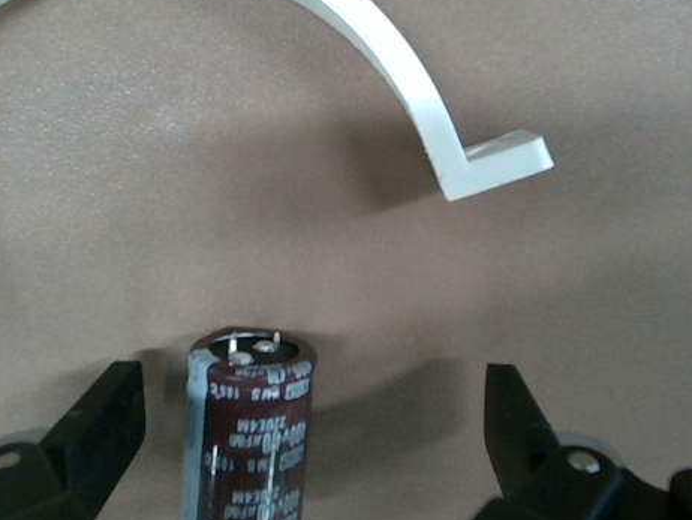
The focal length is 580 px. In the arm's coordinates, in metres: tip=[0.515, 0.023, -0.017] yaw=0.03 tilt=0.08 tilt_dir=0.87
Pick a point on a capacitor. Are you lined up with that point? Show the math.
Capacitor: at (252, 432)
Where the gripper would land: (314, 395)
Gap right in the image ≈ -0.013 m
Gap up in the image ≈ 0.007 m, after correcting for the viewing angle (in raw pixels, the point is below the landing spot)
Image right, in the arm's axes = (cos(yaw), sin(yaw)) = (cos(0.03), sin(0.03)) = (1.000, 0.030)
Image up, in the arm's axes = (-sin(yaw), cos(yaw)) = (-0.030, 1.000)
Move = gap right · image right + gap up · image up = -0.013 · (1.000, 0.030) + 0.007 · (-0.030, 1.000) = (-0.013, 0.007) m
Goal = tip + move = (0.515, 0.023) + (-0.013, 0.007) = (0.502, 0.030) m
Length of the move = √((-0.013)² + 0.007²) = 0.015 m
Lined up (within 0.02 m)? 0.015 < 0.02, so yes
